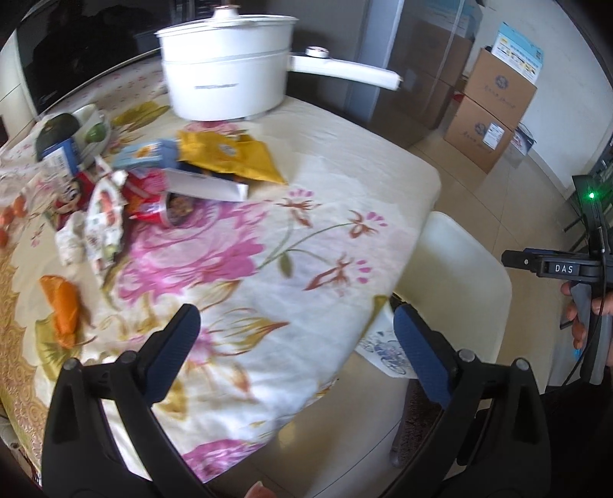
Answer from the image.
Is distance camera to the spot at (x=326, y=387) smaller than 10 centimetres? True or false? false
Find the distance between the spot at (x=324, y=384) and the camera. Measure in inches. Somewhere near 6.3 inches.
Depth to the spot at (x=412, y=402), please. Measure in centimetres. That's 37.2 centimetres.
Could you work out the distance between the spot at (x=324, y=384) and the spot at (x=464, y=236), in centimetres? Roughly 33.2 centimetres.
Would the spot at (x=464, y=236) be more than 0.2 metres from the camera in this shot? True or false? true
